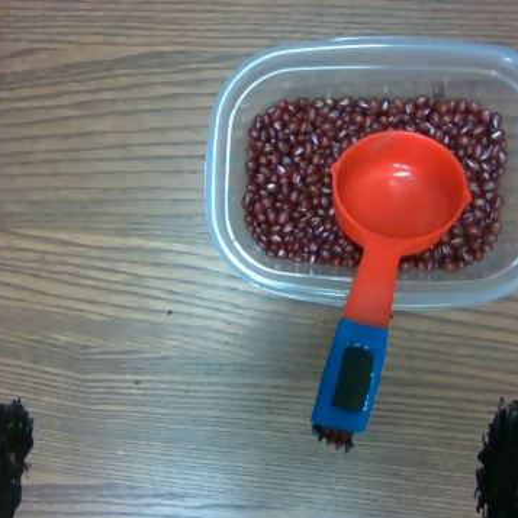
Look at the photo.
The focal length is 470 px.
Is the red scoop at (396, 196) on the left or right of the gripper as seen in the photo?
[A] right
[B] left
[A] right
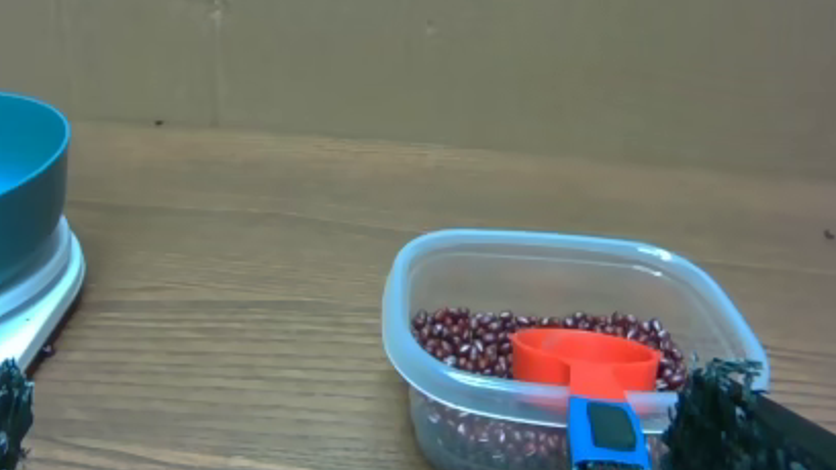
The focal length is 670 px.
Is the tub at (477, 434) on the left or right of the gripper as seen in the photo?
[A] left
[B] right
[B] right
